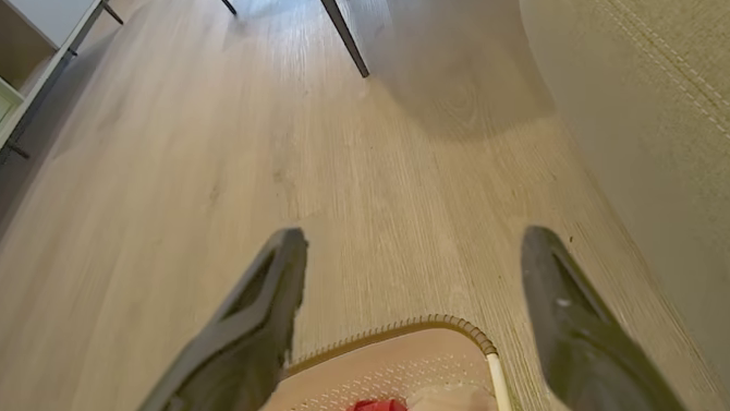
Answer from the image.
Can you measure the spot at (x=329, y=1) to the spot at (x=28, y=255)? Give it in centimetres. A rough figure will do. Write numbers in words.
one hundred seven centimetres
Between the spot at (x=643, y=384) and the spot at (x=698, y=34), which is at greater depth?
the spot at (x=698, y=34)
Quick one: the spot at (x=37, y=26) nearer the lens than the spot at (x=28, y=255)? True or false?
false
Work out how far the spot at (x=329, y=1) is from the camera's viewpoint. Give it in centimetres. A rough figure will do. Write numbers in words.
one hundred four centimetres
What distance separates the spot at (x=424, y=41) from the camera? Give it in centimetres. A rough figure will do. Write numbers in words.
one hundred six centimetres
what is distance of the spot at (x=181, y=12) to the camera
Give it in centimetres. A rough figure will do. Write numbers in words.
two hundred twenty-two centimetres
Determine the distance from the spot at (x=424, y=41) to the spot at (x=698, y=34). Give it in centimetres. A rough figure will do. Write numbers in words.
eighty-five centimetres
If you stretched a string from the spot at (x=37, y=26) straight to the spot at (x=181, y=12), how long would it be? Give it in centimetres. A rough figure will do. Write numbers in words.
fifty-two centimetres
